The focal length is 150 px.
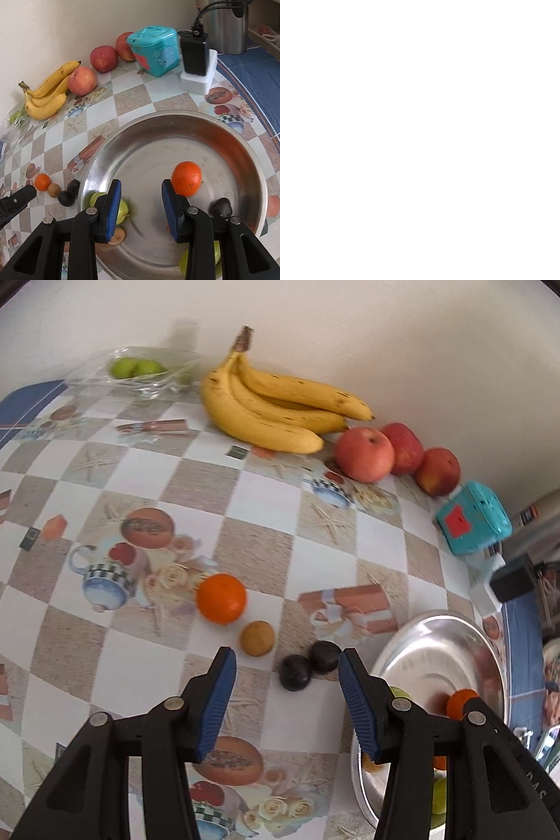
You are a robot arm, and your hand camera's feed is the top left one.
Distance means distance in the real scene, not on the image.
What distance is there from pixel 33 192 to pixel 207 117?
0.794ft

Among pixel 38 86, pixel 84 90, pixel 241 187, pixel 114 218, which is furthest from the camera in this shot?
pixel 38 86

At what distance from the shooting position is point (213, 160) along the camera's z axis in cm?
17.0

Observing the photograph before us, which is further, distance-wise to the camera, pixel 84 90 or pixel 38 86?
pixel 38 86

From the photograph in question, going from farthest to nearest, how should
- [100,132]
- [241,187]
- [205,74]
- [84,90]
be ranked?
1. [84,90]
2. [100,132]
3. [205,74]
4. [241,187]

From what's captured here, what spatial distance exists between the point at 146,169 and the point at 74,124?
18.9 cm

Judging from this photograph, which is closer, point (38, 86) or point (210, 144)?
point (210, 144)

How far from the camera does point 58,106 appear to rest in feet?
1.059

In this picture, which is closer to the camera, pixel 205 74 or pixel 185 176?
pixel 185 176

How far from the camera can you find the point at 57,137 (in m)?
0.288

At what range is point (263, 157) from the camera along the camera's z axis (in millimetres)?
146

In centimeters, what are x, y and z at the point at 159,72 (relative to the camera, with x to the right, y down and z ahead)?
(3.7, -13.2, 26.1)

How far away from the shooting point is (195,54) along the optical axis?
17.1cm

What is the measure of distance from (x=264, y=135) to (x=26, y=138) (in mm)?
566

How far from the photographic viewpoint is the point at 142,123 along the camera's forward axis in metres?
0.196

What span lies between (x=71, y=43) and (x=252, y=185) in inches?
19.71

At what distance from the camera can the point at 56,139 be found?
0.944ft

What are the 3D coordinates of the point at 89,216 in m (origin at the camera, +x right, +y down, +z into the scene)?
(-0.028, 0.043, 0.071)

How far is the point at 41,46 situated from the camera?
29.0 centimetres

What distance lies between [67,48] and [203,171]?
0.453 meters

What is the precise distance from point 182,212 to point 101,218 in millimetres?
46

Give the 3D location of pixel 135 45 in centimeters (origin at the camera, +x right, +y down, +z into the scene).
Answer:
(-0.8, -16.7, 22.0)

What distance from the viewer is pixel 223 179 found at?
157 mm
